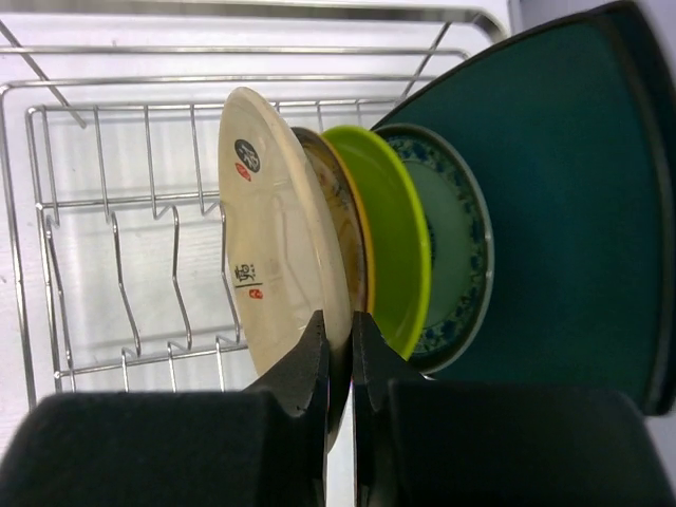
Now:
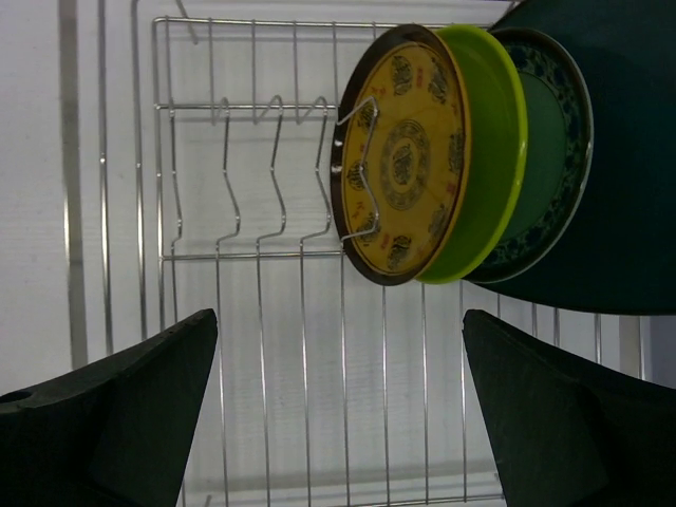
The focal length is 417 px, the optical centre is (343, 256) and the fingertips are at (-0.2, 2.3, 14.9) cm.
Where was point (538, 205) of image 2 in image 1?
[447, 298]
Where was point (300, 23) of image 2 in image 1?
[198, 106]
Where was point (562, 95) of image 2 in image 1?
[462, 196]
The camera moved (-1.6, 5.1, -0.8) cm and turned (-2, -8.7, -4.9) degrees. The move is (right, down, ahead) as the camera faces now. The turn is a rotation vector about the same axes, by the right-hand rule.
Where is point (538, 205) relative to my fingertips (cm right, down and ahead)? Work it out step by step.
Same point in image 1: (447, 298)
Lens distortion: small
Corrected for the turn = (447, 298) rotated by (2, 8.7, 4.9) degrees = (513, 297)
Shift in y = 297 − 205 = 92 px
Pixels from centre = 297 − 256 = 41 px
Depth = (focal length × move down − pixels from centre × move ahead) / shift = (417 × 5.1 − 41 × (-0.8)) / 92 = (2126.7 − (-32.8)) / 92 = 2159.5 / 92 = 23.5 cm
Right of the camera = (x − centre x) × depth / focal length = (538 − 343) × 23.5 / 417 = 11.0 cm
Down from the camera = (y − centre y) × depth / focal length = (205 − 256) × 23.5 / 417 = -2.9 cm
From the fingertips = (right, down, depth) − fingertips = (11.0, -2.9, 23.5) − (-0.2, 2.3, 14.9) = (11.2, -5.2, 8.6) cm
Between the fingers? no
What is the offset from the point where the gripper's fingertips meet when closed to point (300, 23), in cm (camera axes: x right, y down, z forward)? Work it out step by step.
Same point in image 1: (198, 106)
Lens distortion: small
Corrected for the turn = (198, 106) rotated by (2, 8.7, 4.9) degrees = (278, 86)
Shift in y = 86 − 23 = 63 px
Pixels from centre = 86 − 256 = -170 px
Depth = (focal length × move down − pixels from centre × move ahead) / shift = (417 × 5.1 − (-170) × (-0.8)) / 63 = (2126.7 − 136) / 63 = 1990.7 / 63 = 31.6 cm
Right of the camera = (x − centre x) × depth / focal length = (300 − 343) × 31.6 / 417 = -3.3 cm
Down from the camera = (y − centre y) × depth / focal length = (23 − 256) × 31.6 / 417 = -17.7 cm
From the fingertips = (right, down, depth) − fingertips = (-3.3, -17.7, 31.6) − (-0.2, 2.3, 14.9) = (-3.1, -20.0, 16.7) cm
Between the fingers? no
